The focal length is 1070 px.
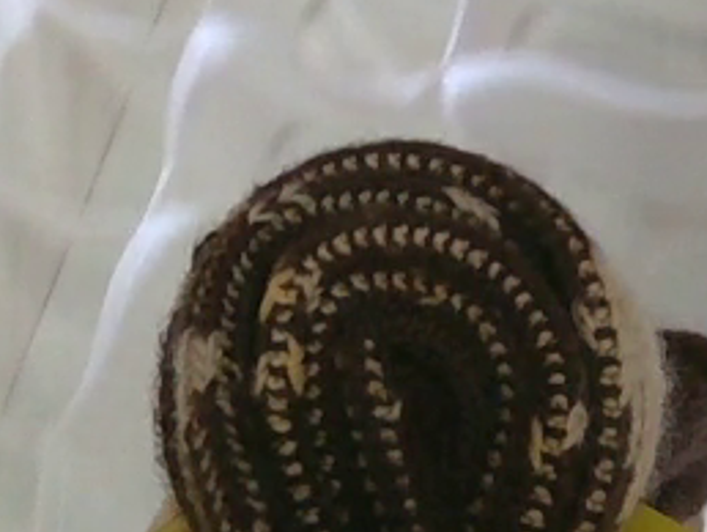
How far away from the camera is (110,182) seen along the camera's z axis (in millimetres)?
414

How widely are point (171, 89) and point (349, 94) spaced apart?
2.90 inches

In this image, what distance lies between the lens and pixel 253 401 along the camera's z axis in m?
0.071

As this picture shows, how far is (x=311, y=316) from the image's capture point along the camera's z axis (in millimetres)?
72

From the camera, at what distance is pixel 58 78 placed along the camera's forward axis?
388mm

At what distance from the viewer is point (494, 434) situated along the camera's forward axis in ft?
0.233

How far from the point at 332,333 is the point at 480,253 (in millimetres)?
11

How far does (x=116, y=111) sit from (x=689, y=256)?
0.225m

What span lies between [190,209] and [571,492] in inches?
13.28

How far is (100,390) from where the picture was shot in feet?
1.269

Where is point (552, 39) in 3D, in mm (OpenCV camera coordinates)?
(71, -80, 372)

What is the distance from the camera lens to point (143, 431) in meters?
0.377

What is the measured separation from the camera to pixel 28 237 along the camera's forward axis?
0.403 m

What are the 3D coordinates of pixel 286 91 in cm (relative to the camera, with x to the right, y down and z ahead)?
(-2.5, -6.6, 39.9)

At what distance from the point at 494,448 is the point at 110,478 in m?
0.323

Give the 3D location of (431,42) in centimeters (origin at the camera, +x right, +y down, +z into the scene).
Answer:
(2.9, -8.2, 38.6)

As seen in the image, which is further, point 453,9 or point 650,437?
point 453,9

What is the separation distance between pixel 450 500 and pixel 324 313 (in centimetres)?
1.5

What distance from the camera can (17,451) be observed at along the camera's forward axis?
0.390m
